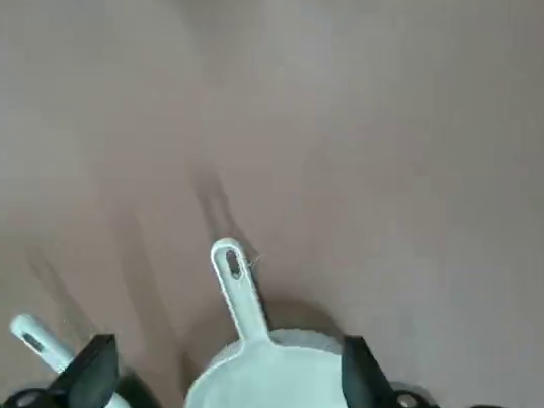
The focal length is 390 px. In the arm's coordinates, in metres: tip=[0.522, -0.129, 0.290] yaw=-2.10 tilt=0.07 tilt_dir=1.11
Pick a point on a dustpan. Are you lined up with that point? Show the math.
Dustpan: at (269, 394)
Going straight down, the gripper lands at: (267, 226)
Gap right in the picture ≈ 0.001 m
Gap up in the picture ≈ -0.198 m
Picture right, in the arm's axes = (cos(yaw), sin(yaw)) = (cos(-2.10), sin(-2.10)) = (-0.505, -0.863)
Picture up, in the arm's axes = (-sin(yaw), cos(yaw)) = (0.863, -0.505)
Move = gap right × picture right + gap up × picture up = 0.001 × (-0.505, -0.863) + (-0.198) × (0.863, -0.505) = (-0.171, 0.099) m
New position = tip + move = (0.522, -0.129) + (-0.171, 0.099) = (0.351, -0.030) m
Length of the move = √((-0.171)² + 0.099²) = 0.198 m
Lined up (within 0.02 m)? 0.198 ≥ 0.02, so no
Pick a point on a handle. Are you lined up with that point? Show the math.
Handle: at (227, 254)
Going straight down, the gripper lands at: (267, 226)
Gap right in the picture ≈ -0.043 m
Gap up in the picture ≈ -0.029 m
Picture right, in the arm's axes = (cos(yaw), sin(yaw)) = (cos(-2.10), sin(-2.10)) = (-0.505, -0.863)
Picture up, in the arm's axes = (-sin(yaw), cos(yaw)) = (0.863, -0.505)
Move = gap right × picture right + gap up × picture up = -0.043 × (-0.505, -0.863) + (-0.029) × (0.863, -0.505) = (-0.003, 0.052) m
New position = tip + move = (0.522, -0.129) + (-0.003, 0.052) = (0.519, -0.077) m
Length of the move = √((-0.003)² + 0.052²) = 0.052 m
Lined up (within 0.02 m)? 0.052 ≥ 0.02, so no
